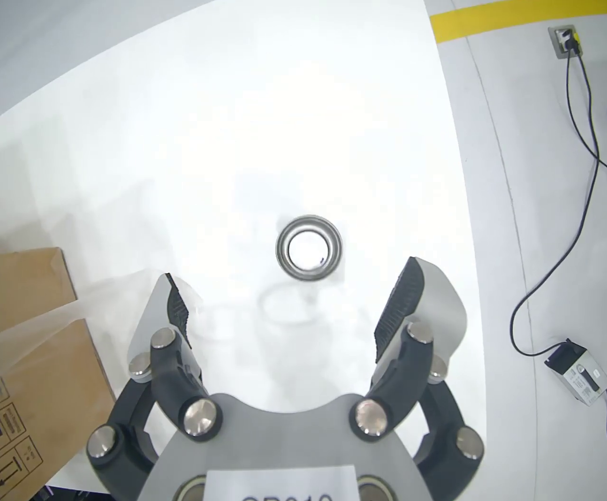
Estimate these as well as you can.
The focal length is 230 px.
What's the camera's distance to the silver can at x=309, y=249?
=> 0.247 meters or so.
How far is the surface at x=94, y=90 from me, looking through this camera?
=> That's 0.234 meters.
Quick one: the surface at x=251, y=165 nearer the lens than the surface at x=492, y=323? Answer yes or no.
=> Yes
Estimate how far the surface at x=96, y=265 lies from the surface at x=213, y=46 in the physical scene.
=> About 0.280 meters apart.
Looking at this photo, what's the depth of the surface at x=404, y=159?
=> I'd estimate 0.229 meters.
Between the surface at x=96, y=265 and the surface at x=213, y=46, what's closest to the camera?
=> The surface at x=213, y=46 is in front.
